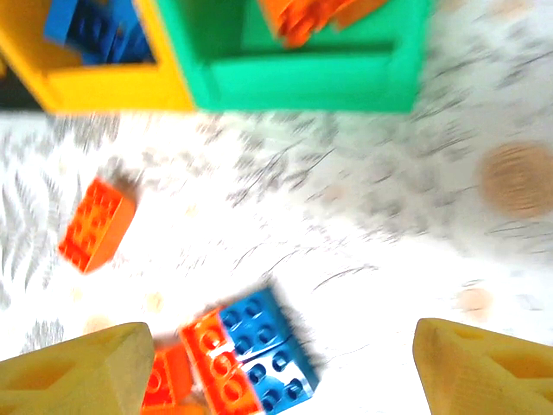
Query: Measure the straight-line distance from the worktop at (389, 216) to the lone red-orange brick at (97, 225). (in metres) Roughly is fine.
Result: 0.19 m
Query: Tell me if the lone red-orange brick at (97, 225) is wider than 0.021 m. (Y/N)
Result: Y
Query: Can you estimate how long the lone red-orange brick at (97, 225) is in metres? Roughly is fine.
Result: 0.06 m
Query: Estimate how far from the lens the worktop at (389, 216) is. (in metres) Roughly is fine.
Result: 0.19 m
